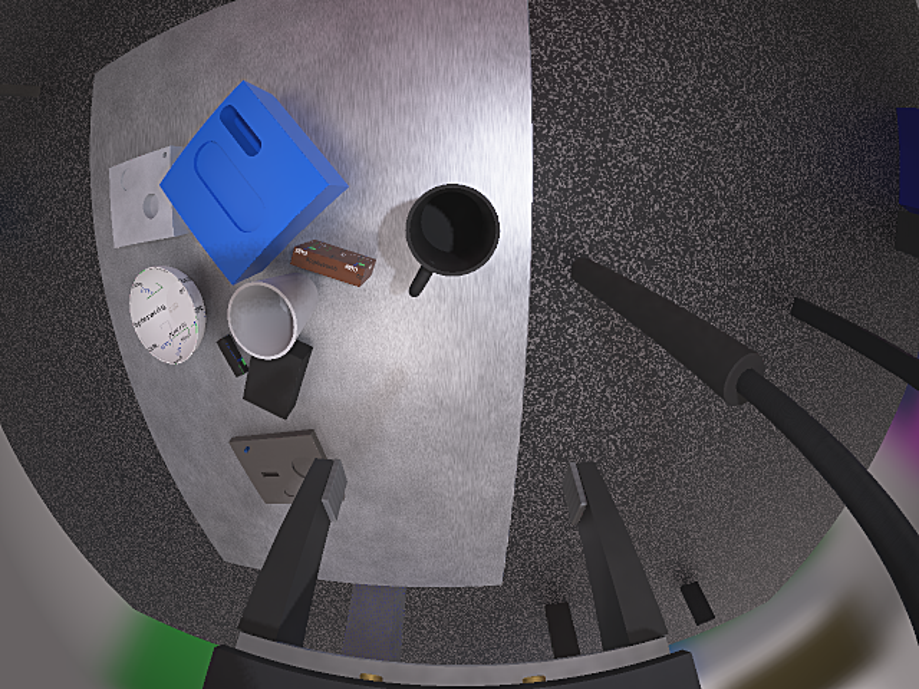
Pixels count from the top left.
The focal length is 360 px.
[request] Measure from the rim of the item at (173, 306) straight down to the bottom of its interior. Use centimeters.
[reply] 4.7
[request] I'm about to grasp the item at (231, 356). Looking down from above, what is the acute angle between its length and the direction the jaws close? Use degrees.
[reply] 68
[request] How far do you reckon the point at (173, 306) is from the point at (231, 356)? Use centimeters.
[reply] 11.5
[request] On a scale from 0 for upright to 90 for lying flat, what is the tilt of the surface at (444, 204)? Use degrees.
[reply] 90
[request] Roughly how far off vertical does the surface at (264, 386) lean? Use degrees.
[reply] 90
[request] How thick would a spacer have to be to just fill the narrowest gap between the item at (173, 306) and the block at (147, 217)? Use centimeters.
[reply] 3.1
